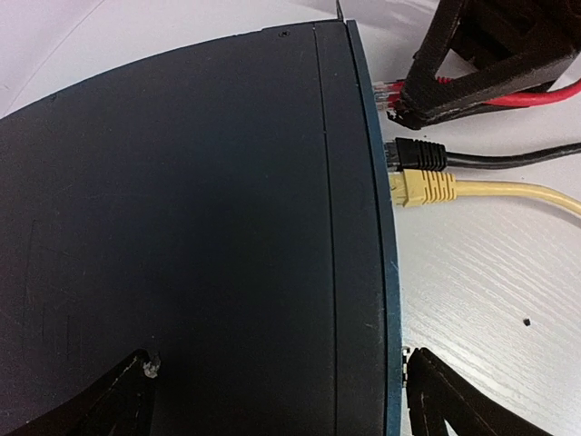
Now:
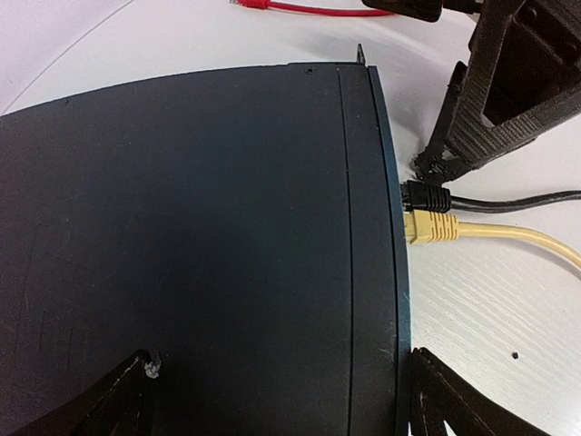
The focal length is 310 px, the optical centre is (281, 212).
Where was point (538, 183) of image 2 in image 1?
[546, 135]
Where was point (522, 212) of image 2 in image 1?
[529, 167]
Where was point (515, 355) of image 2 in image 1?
[526, 322]
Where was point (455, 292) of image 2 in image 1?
[457, 254]
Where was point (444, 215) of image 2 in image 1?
[439, 174]
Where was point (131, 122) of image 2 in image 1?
[116, 110]
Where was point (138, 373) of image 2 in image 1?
on the gripper
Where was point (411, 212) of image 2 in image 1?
[401, 172]
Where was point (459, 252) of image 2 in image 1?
[461, 211]
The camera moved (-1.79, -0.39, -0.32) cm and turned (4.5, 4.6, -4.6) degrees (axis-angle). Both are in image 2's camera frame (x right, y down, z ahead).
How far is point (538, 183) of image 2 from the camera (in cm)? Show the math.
Match in image 1: (546, 135)
Lens distortion: too large to triangulate
Depth by eye ≈ 15.7 cm
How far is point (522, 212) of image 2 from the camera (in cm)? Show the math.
Match in image 1: (529, 167)
Lens distortion: too large to triangulate
Depth by eye ≈ 15.2 cm
